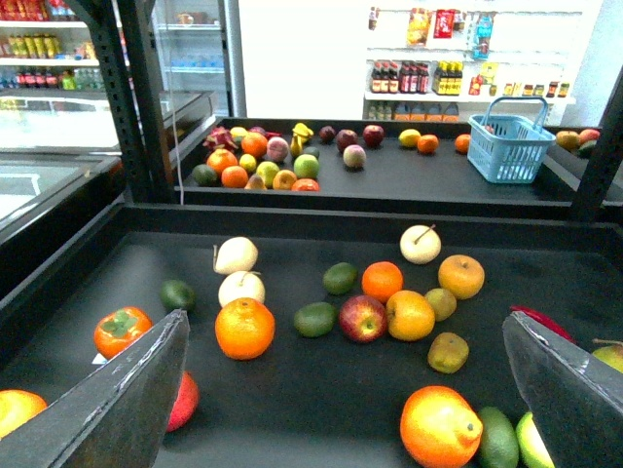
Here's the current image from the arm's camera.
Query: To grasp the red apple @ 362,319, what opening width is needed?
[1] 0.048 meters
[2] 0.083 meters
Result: 2
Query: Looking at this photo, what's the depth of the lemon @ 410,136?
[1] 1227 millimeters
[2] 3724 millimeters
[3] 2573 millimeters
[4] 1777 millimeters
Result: 4
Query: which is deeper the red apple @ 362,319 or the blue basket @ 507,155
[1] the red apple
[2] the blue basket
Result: 2
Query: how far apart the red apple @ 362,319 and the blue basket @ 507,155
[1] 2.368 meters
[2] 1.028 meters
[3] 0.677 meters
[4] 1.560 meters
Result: 2
